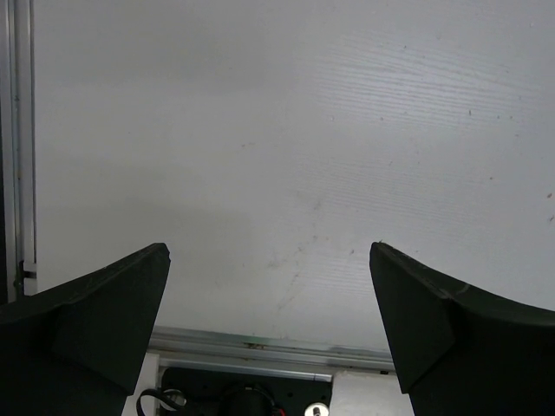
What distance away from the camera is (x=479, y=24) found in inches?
12.41

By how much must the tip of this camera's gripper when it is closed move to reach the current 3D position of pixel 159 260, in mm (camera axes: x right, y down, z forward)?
(-44, 3, -10)

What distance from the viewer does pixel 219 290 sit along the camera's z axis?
1.212 feet

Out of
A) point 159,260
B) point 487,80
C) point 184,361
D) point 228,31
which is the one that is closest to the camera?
point 159,260

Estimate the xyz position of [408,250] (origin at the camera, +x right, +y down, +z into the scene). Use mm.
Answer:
(139, 41, 368)

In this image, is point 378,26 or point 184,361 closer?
point 378,26

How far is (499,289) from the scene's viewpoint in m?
0.384

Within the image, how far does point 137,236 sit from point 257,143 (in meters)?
0.157

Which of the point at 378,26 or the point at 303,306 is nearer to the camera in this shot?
the point at 378,26

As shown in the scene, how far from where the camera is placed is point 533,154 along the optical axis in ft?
1.141

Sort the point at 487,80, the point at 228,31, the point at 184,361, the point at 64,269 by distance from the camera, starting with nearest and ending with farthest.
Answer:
the point at 228,31
the point at 487,80
the point at 64,269
the point at 184,361

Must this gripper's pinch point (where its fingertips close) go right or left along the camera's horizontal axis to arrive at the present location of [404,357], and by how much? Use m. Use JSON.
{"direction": "right", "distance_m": 0.047}

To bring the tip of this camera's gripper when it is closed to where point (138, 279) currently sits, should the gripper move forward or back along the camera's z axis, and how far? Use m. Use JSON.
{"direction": "back", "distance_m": 0.029}

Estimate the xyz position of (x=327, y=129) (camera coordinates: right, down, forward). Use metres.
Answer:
(0.046, -0.082, 0.332)

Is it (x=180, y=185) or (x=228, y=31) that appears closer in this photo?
(x=228, y=31)

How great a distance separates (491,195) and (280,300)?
252 mm

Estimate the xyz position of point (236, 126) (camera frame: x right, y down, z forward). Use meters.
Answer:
(-0.042, -0.084, 0.328)

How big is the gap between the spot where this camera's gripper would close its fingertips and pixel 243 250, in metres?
0.214

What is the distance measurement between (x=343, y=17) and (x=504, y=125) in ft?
0.634

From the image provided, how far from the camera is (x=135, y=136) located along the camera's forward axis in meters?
0.326

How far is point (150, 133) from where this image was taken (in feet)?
1.069

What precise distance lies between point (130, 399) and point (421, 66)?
0.470m

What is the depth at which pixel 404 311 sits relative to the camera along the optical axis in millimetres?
110

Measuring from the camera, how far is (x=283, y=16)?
30.6 cm

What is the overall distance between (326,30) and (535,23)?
19.9 cm

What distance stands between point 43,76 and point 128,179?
4.64 inches

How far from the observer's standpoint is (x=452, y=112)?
1.095 feet
